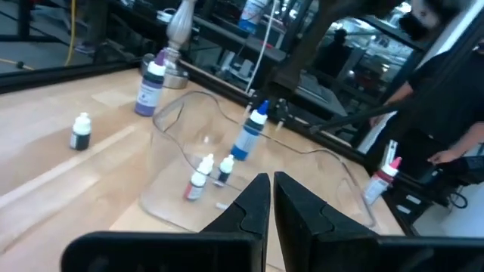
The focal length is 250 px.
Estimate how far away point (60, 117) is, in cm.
34.9
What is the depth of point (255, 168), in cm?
46.9
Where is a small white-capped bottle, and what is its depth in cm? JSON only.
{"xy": [81, 128], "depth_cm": 30.0}
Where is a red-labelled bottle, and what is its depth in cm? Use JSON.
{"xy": [382, 178], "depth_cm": 52.3}
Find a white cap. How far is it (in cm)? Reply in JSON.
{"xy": [228, 162], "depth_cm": 35.7}
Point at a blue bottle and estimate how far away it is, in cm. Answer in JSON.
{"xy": [246, 140], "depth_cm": 45.0}
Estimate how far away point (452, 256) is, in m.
0.035
